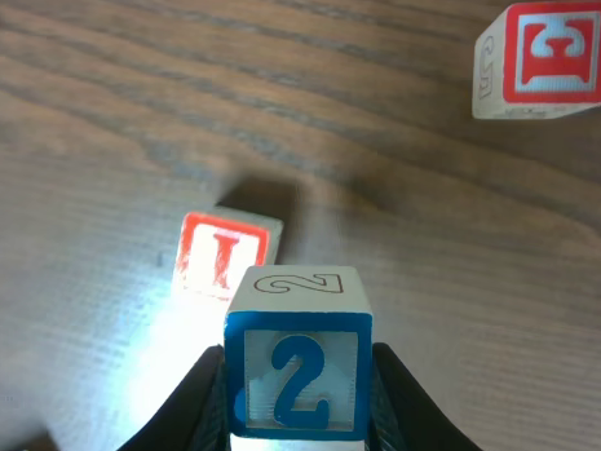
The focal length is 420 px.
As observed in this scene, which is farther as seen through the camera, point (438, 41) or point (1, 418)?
point (1, 418)

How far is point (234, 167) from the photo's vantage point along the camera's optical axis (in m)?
0.168

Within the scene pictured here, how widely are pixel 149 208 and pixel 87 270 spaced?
0.040 m

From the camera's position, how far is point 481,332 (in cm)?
16.5

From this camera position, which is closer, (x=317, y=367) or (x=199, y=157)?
(x=317, y=367)

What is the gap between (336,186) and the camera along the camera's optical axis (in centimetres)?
16.5

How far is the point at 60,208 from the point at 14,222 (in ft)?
0.076

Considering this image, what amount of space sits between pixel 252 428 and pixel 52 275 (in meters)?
0.140

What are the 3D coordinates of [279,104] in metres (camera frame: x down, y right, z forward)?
(-0.047, -0.008, 0.164)

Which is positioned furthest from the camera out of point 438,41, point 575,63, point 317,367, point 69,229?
point 69,229

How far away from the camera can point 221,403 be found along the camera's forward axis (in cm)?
8.1

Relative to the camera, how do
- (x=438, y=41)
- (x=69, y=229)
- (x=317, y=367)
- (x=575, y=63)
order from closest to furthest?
(x=317, y=367) → (x=575, y=63) → (x=438, y=41) → (x=69, y=229)

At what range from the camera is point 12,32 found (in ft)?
0.563

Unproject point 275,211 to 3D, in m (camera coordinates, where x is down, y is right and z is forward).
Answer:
(-0.006, -0.010, 0.168)

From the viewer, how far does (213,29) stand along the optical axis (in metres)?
0.163

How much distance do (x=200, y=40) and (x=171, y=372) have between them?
0.139m

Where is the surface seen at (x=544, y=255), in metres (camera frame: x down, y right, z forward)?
(0.011, 0.092, 0.159)

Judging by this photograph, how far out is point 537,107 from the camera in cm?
13.0

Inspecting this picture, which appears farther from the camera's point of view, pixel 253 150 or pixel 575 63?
pixel 253 150

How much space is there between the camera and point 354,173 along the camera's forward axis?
163 mm

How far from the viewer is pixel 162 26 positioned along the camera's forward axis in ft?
0.542

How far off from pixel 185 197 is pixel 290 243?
0.154 feet
